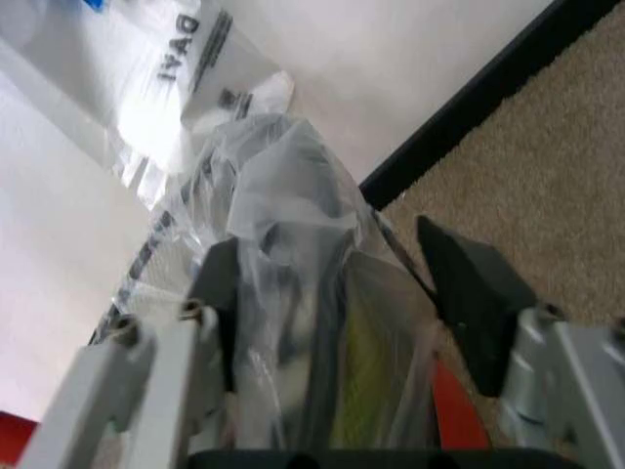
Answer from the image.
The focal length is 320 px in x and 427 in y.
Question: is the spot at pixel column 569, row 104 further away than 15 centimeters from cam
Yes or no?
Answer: yes

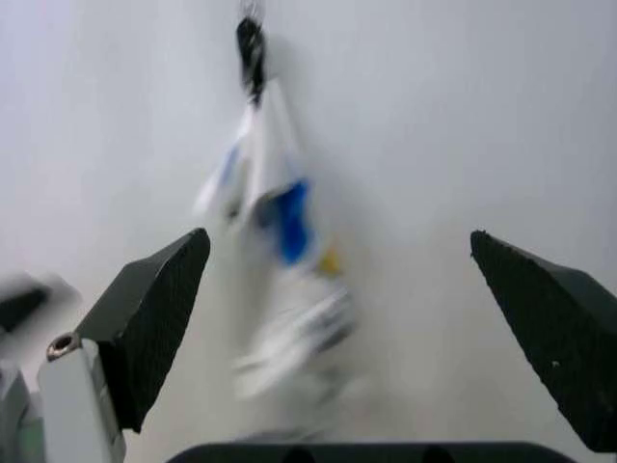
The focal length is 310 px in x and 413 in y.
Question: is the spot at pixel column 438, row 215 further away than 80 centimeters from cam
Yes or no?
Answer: no

